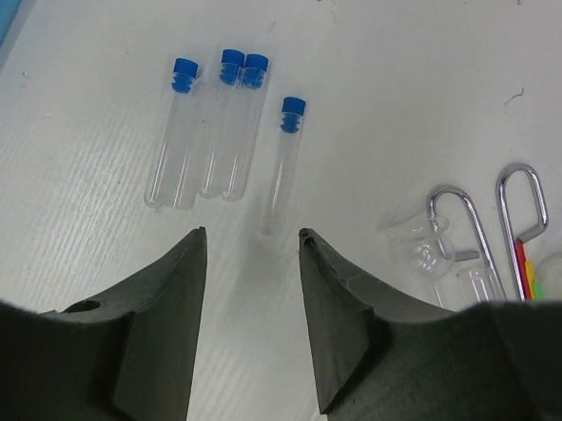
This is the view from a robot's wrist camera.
* **gripper tip distance to the blue lid at (186,66) (centimetres):** 10.9
